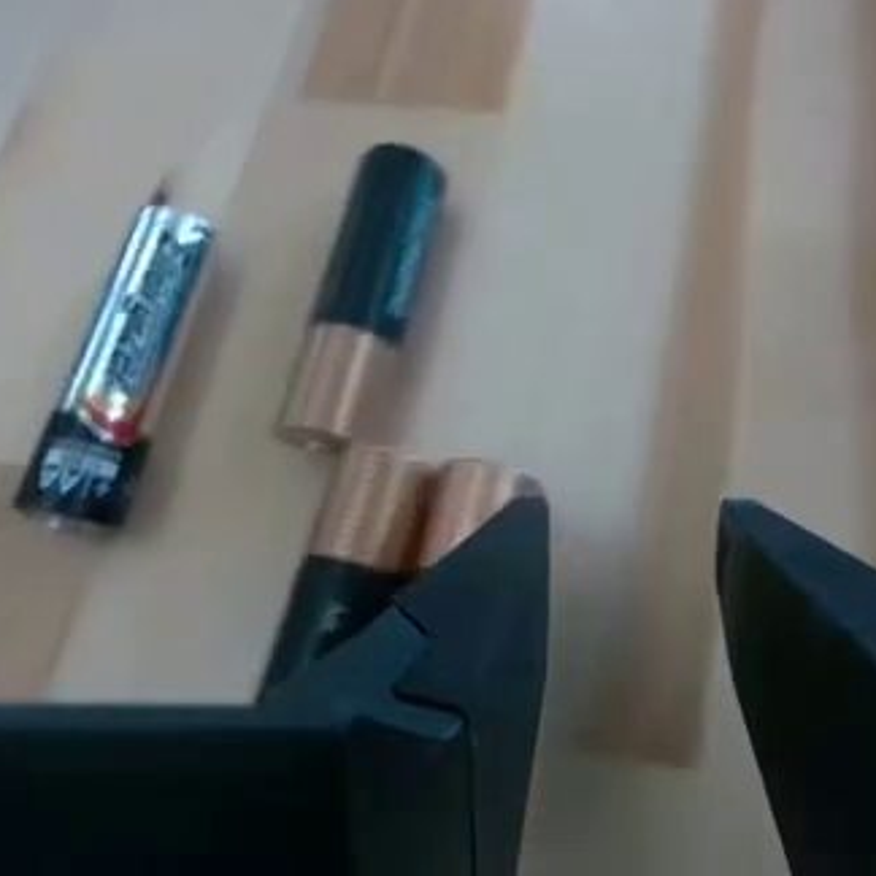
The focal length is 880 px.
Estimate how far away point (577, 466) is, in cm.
12.6
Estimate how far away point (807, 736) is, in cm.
7.9
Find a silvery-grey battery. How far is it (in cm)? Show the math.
Position in the image: (93, 447)
Opposite edges: (64, 522), (192, 215)
Size in the image = sqrt((192 - 64)^2 + (522 - 215)^2) = 333 px
Real size: about 4.9 cm
Distance from the camera = focal length * real size / size in the image = 880 * 4.9 / 333 = 12.9 cm
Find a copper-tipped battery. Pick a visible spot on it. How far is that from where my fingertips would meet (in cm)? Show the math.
Where the fingertips would meet: at (635, 553), depth: about 11.0 cm
Copper-tipped battery: at (369, 290), depth: about 12.5 cm
Ahead = object depth - fingertip depth = 12.5 - 11.0 = 1.5 cm
Right of the fingertips: about -3.7 cm
Down from the fingertips: about -3.5 cm
Distance = sqrt(ahead^2 + right^2 + down^2) = sqrt(1.5^2 + (-3.7)^2 + (-3.5)^2) = 5.3 cm
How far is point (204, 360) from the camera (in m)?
0.136
